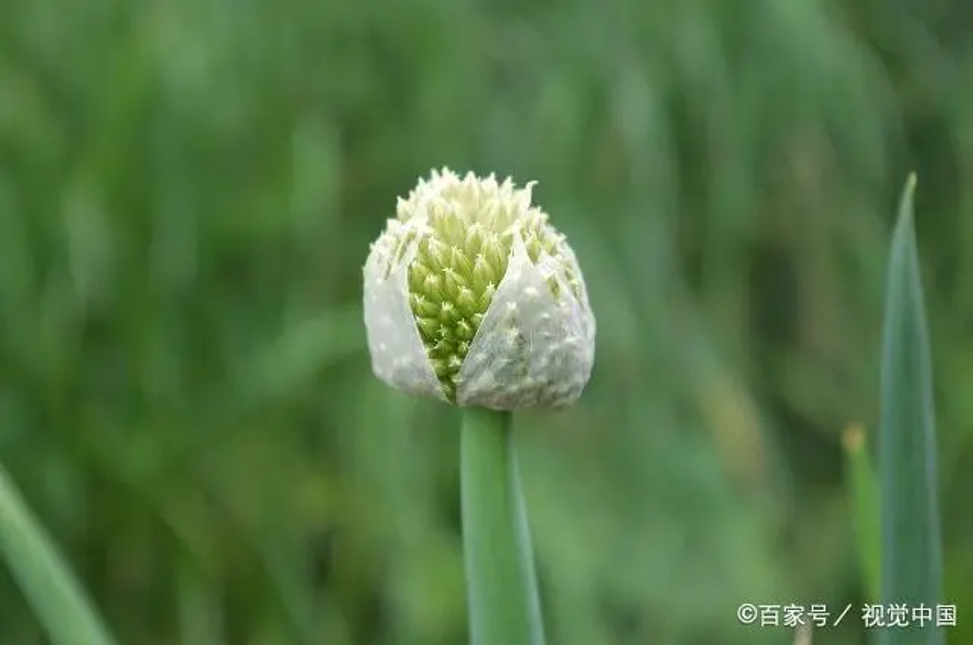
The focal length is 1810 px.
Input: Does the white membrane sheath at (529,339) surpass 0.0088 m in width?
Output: yep
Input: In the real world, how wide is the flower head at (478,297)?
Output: Somewhere near 0.04 m.
